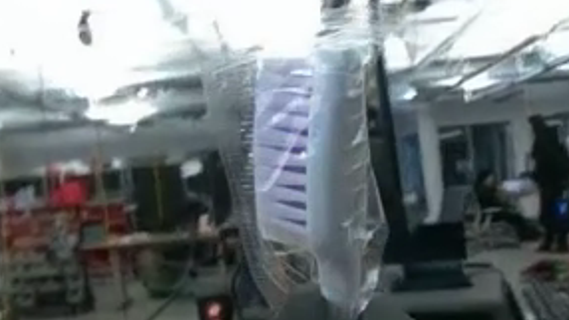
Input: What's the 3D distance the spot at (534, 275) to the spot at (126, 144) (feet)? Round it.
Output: ~12 feet
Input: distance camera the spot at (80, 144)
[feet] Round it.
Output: ~15 feet
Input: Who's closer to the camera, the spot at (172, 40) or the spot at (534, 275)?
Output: the spot at (534, 275)
